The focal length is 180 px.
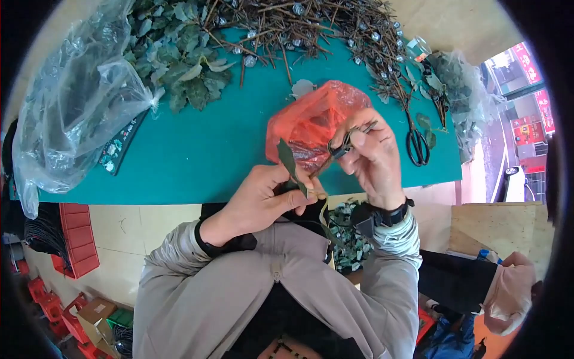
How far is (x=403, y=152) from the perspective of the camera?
373mm

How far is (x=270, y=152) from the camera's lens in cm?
29.8

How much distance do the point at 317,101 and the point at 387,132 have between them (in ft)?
0.590

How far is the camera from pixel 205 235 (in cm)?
22.4

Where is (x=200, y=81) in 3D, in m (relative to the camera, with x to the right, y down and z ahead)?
(-0.152, -0.192, 0.297)

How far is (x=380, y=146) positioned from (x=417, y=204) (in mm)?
1675

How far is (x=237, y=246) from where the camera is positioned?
26.1 centimetres

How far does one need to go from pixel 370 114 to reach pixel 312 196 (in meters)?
0.110

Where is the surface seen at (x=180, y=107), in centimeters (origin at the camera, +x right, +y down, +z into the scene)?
(-18.8, -13.8, 29.5)

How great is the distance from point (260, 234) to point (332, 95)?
12.65 inches

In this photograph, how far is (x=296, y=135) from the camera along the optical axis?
1.060 feet

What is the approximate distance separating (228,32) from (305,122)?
30.9 centimetres

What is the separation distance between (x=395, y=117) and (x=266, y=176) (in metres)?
0.389

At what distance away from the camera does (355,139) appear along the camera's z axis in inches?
6.63

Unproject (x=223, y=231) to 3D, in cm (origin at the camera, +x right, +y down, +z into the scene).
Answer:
(-6.8, 6.4, 21.3)

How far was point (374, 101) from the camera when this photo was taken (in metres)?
0.370

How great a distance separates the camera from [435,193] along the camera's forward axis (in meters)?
1.310

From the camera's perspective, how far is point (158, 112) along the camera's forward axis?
0.262 m
